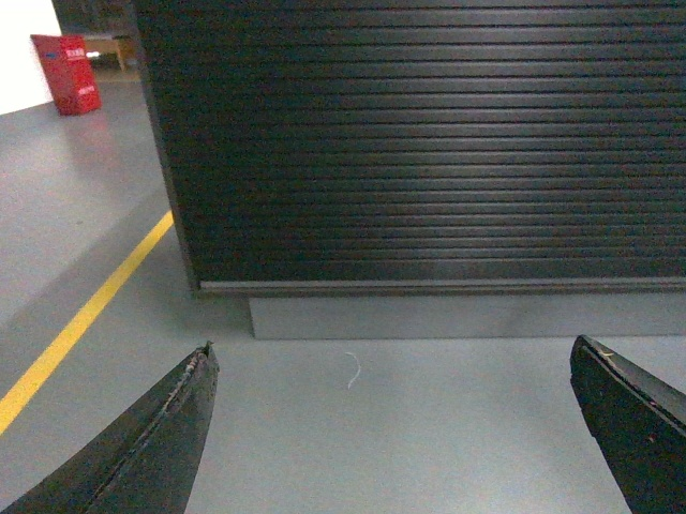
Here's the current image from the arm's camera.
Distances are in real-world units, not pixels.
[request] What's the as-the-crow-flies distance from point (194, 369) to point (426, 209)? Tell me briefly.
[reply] Around 0.693 m, point to point.
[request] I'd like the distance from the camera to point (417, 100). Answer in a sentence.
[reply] I'd say 0.672 m.
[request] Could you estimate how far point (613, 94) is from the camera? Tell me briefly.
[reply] Roughly 0.665 m.
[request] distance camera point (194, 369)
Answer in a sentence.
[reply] Its depth is about 0.090 m.
